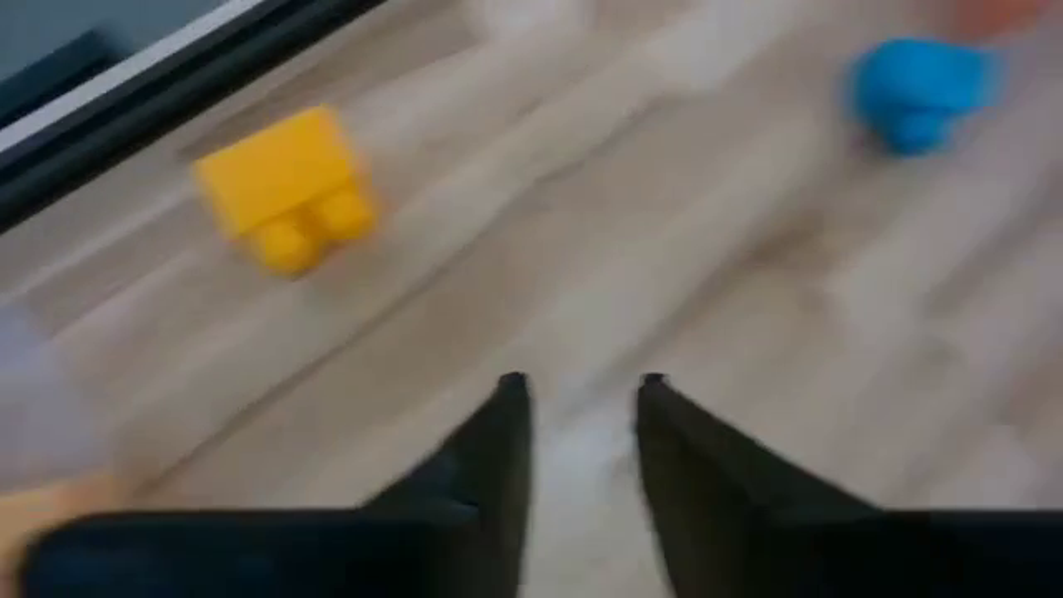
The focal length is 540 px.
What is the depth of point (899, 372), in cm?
31.5
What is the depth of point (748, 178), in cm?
31.0
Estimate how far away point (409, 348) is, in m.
0.28
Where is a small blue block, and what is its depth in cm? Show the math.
Pixel: (924, 80)
Edges: (884, 43), (955, 120)
Size in pixels = √((955 − 884)² + (120 − 43)²) = 105 px
Real size ≈ 6.1 cm
Depth = focal length × real size ÷ size in pixels = 540 × 6.1 ÷ 105 = 31.4 cm
